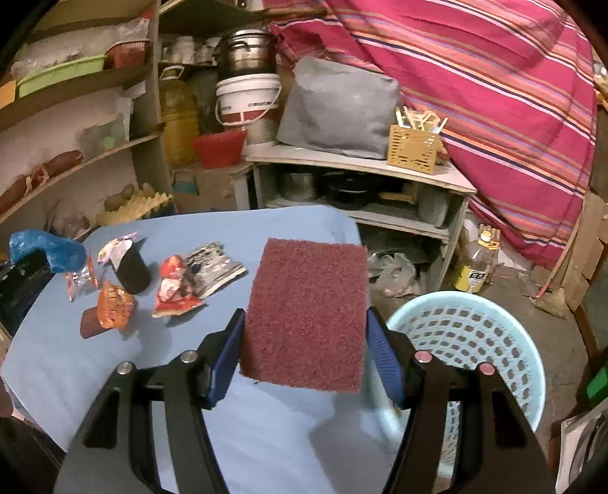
How far back from the lens is the orange wrapper at (113,306)? Answer: 0.253 meters.
How far back from the lens is the low white shelf at (361,163)? Answer: 0.669 meters.
How far back from the lens is the red wrapper at (176,288)? Answer: 0.276 meters.
How far back from the lens is the black-and-white wrapper at (214,266)? Answer: 0.340 meters.
How far back from the lens is the black cup at (131,272)? Answer: 0.292 meters.
How far back from the lens is the pale blue perforated basket at (474,342)? Answer: 0.275 meters.
camera to the plastic bottle at (474,266) distance pls Answer: 0.821 meters.
Estimate depth: pixel (183,129). Answer: 0.837 meters.
